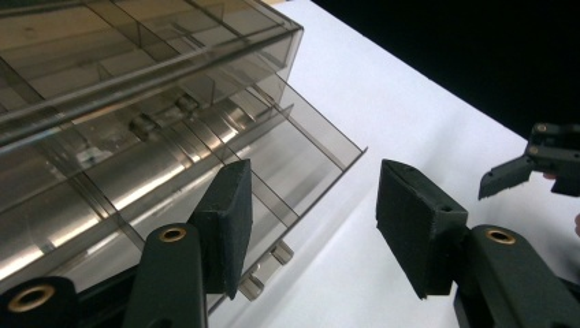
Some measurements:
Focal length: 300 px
Say how far the spot at pixel (541, 223) is from the drawer @ (287, 157). (Unit: cm) Answer in a sentence. Answer: Measured point to point, the spot at pixel (541, 223) and the drawer @ (287, 157) are 28.5 centimeters apart.
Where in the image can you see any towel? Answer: I can't find the towel in this picture.
how far away is the spot at pixel (406, 286) from the camera in this shot
(Unit: cm) Answer in a sentence. Answer: The range from the camera to the spot at pixel (406, 286) is 22.6 centimeters.
